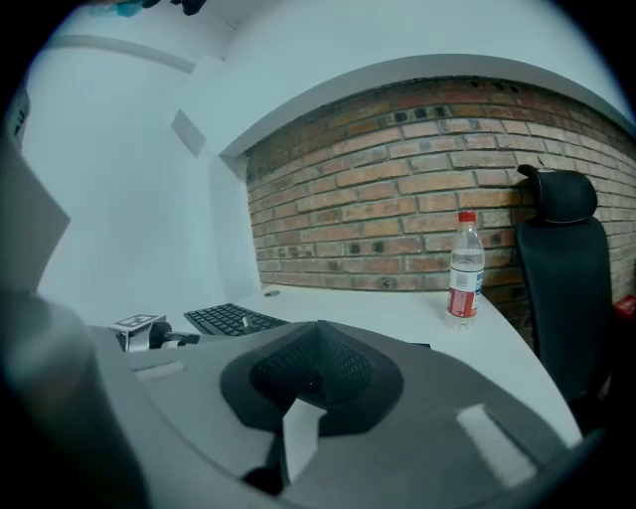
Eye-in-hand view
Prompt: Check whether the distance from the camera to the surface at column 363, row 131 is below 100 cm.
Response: yes

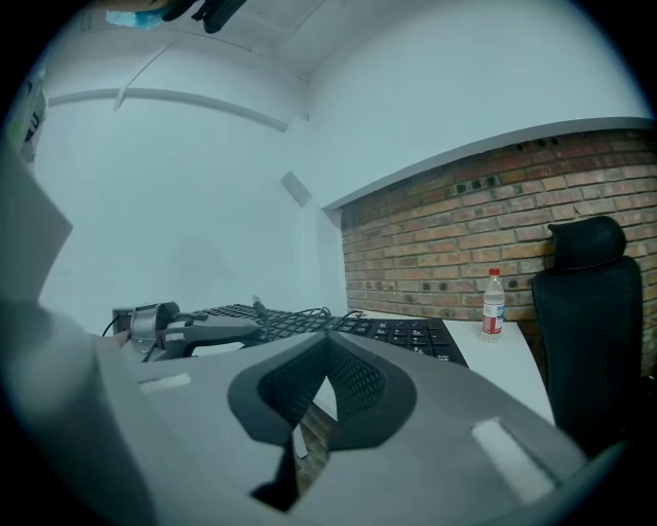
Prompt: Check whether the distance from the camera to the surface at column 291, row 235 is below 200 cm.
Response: yes

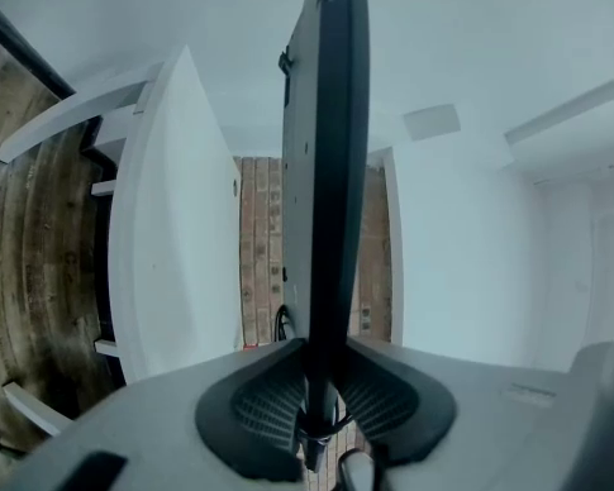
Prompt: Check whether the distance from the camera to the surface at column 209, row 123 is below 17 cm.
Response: no

